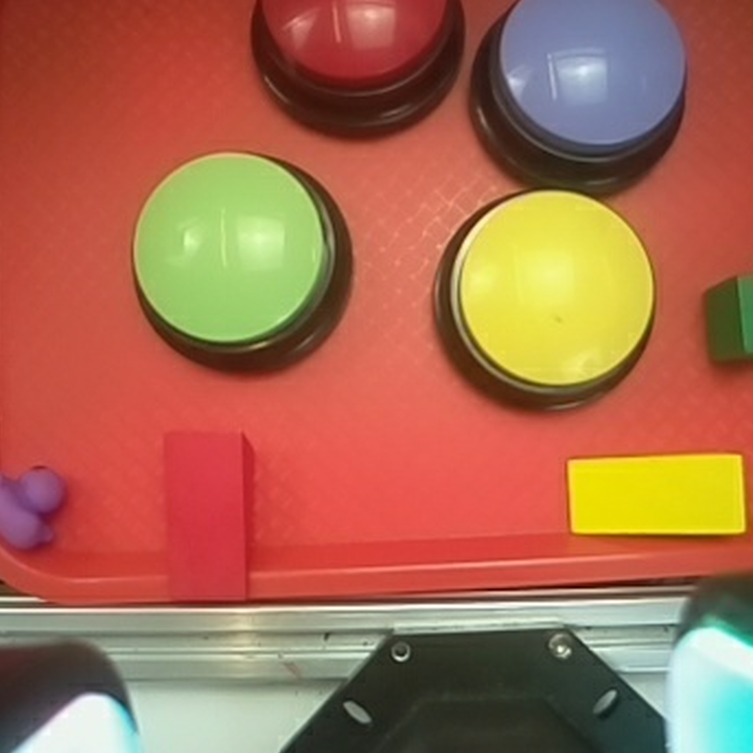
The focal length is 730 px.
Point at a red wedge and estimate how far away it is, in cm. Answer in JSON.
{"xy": [206, 517], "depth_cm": 27.5}
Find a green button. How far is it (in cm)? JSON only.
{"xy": [233, 252], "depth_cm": 26.5}
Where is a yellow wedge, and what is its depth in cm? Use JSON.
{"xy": [655, 495], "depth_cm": 28.0}
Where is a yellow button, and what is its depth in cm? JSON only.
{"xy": [554, 292], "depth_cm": 26.4}
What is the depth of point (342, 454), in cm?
29.5
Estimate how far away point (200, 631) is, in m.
0.293
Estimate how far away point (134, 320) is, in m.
0.298
